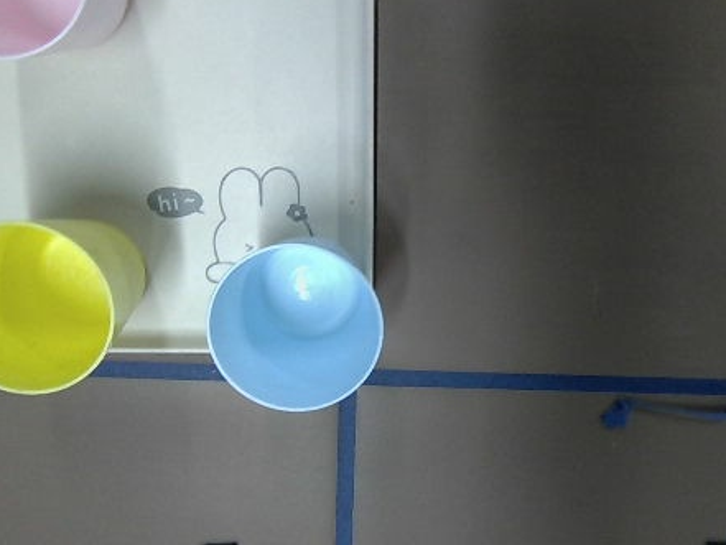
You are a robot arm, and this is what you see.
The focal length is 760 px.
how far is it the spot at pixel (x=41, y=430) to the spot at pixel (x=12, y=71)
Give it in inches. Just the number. 7.6
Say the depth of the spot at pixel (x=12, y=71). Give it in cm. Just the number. 39.6
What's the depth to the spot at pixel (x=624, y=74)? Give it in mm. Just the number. 393
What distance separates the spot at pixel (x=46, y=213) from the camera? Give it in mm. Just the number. 412
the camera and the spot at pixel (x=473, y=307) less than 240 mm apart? Nope.
